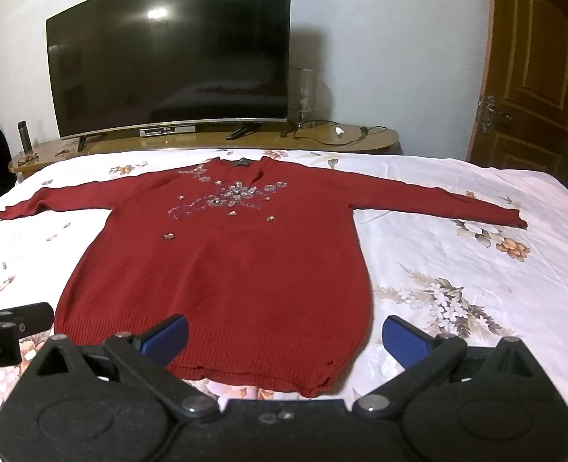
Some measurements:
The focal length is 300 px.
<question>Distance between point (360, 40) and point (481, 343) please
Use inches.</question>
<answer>51.9 in.</answer>
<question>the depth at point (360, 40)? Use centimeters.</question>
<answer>114.0 cm.</answer>
